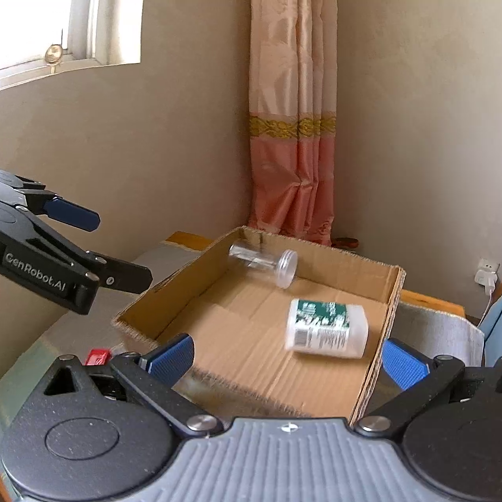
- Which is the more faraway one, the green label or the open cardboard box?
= open cardboard box
